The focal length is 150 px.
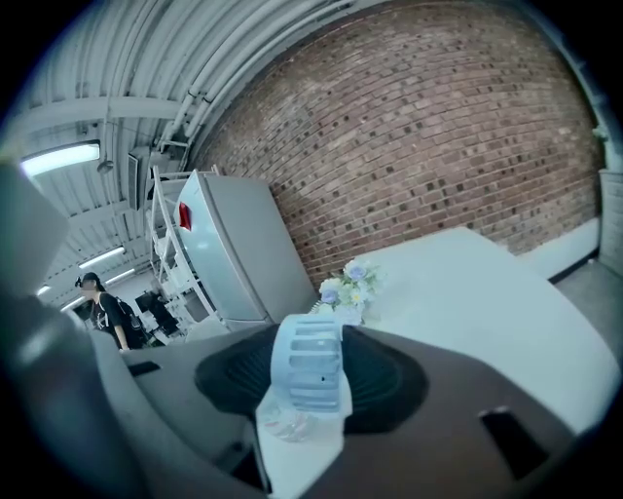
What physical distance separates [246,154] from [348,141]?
91.9cm

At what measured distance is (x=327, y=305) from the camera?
1.122 feet

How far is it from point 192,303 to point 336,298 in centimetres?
186.7

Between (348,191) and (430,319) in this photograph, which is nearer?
(430,319)

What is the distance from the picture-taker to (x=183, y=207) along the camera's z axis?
0.685 m

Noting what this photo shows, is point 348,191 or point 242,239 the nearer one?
point 242,239

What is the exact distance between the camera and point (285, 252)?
1037 mm

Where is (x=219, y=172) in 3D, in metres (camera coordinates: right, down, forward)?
(-1.024, -0.891, 1.351)

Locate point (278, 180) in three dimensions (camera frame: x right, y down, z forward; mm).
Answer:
(-266, -573, 1091)

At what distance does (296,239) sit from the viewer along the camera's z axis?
47.34 inches

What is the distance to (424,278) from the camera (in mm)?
378

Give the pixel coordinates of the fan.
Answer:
(311, 375)

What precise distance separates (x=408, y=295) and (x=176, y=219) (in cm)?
134.7

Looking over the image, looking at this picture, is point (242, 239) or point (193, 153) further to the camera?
point (193, 153)

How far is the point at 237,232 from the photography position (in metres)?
0.730

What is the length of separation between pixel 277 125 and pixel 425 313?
1413 mm

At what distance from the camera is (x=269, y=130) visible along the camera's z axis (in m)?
0.968

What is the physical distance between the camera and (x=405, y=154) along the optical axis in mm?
680
